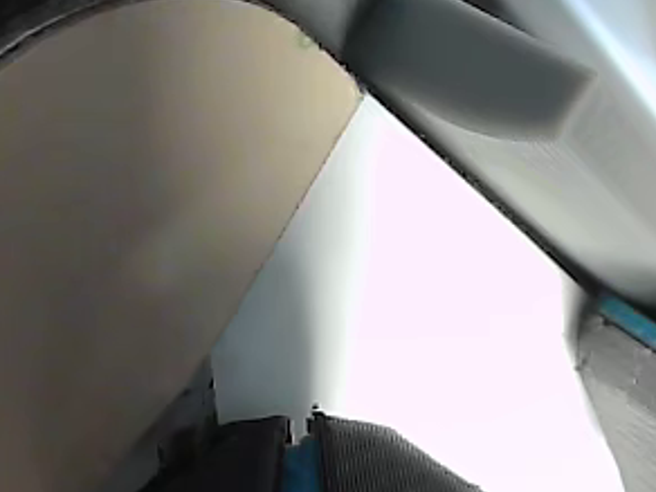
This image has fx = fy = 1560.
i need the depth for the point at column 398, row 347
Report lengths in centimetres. About 13.9 cm.
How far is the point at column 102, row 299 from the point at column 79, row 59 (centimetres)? About 2.0 cm.
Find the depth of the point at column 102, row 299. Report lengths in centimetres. About 11.0 cm.
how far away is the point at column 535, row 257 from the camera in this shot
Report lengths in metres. About 0.146 m.
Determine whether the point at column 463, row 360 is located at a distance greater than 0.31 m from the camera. No.
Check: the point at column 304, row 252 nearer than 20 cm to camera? Yes.
